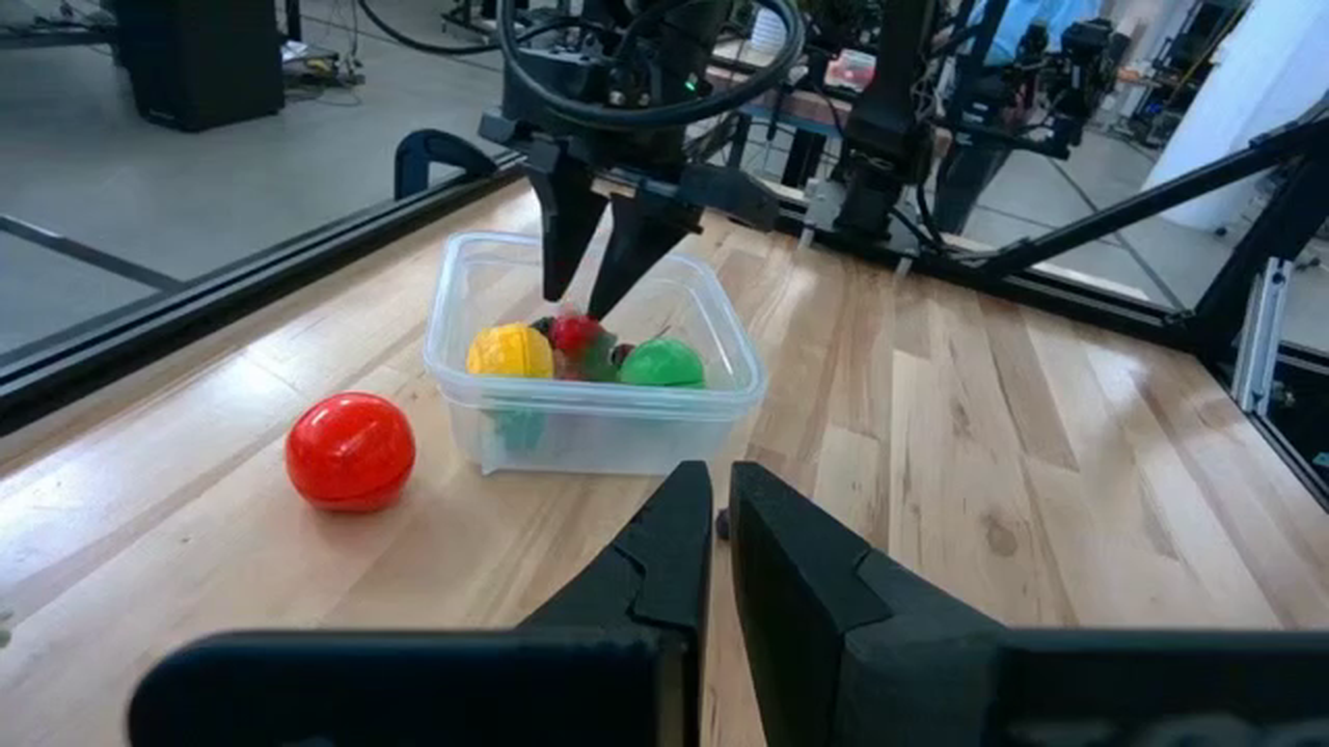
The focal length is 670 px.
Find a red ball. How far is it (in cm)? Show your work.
Position in the image: (347, 443)
Edges: (349, 393), (349, 511)
Apparent size = 511 - 393 = 118 px
Actual size ≈ 5.1 cm
Distance from the camera = focal length × actual size / apparent size = 670 × 5.1 / 118 = 29.0 cm
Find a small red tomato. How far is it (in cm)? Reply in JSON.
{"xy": [574, 330], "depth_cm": 36.9}
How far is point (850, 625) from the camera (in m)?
0.06
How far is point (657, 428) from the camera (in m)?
0.32
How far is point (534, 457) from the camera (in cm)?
32.7
